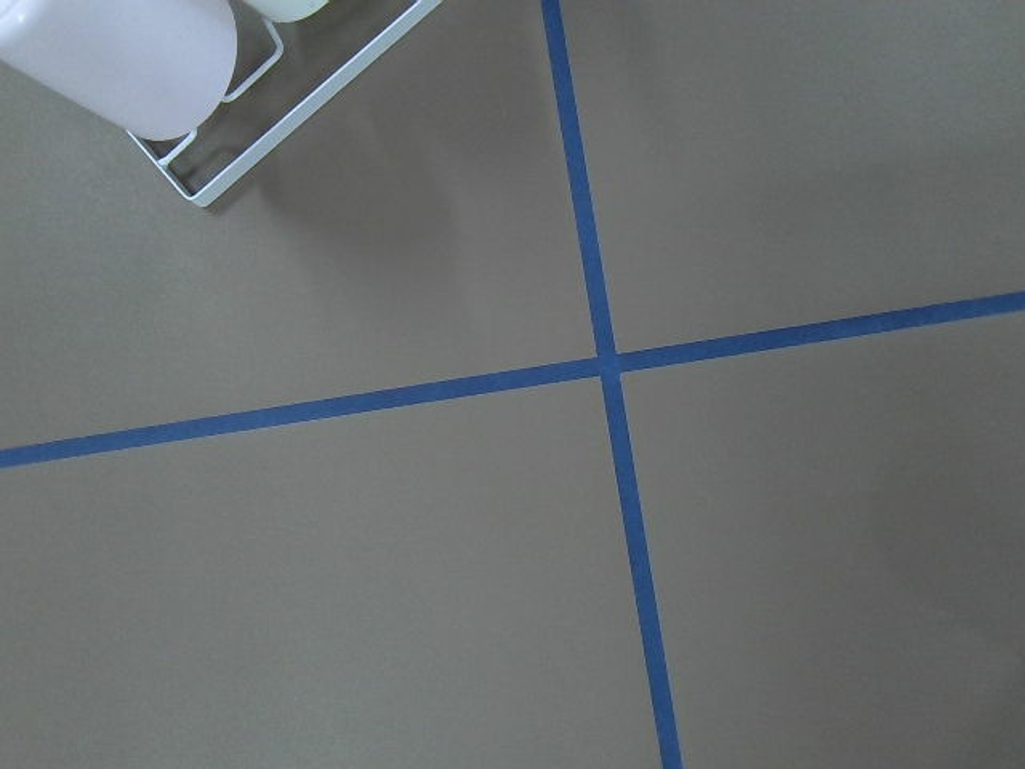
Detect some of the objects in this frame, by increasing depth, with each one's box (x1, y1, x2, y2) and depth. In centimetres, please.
white cup: [0, 0, 237, 139], 29.6 cm
white dish rack: [130, 0, 442, 207], 41.1 cm

